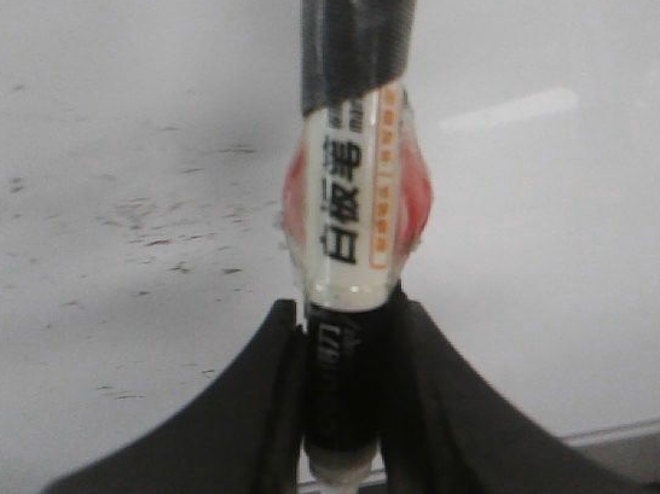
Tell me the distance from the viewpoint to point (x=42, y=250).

22.8cm

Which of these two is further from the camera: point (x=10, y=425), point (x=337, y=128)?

point (x=10, y=425)

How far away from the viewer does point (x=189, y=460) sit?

6.2cm

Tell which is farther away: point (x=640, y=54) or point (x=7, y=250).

point (x=7, y=250)

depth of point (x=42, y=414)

31.8cm

